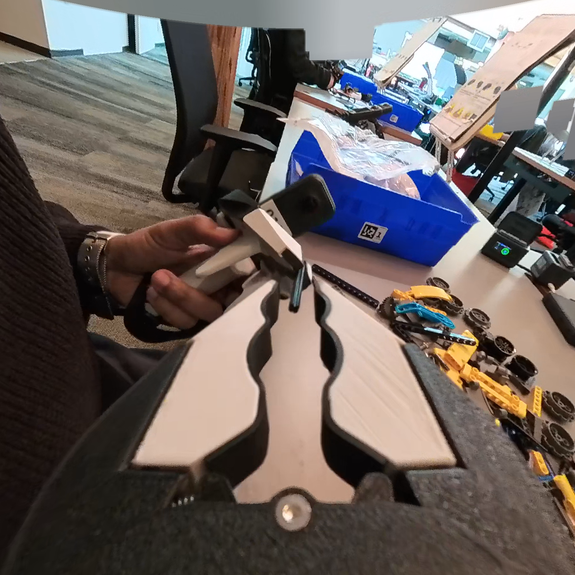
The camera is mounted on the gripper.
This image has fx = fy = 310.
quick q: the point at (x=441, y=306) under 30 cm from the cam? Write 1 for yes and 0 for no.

0

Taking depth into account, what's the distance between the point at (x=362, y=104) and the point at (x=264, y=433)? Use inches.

92.3 in

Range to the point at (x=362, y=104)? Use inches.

80.7 in

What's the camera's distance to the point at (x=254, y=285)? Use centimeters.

22.5 cm

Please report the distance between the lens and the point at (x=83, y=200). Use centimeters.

166.6 cm

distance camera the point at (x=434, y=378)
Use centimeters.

8.0 cm

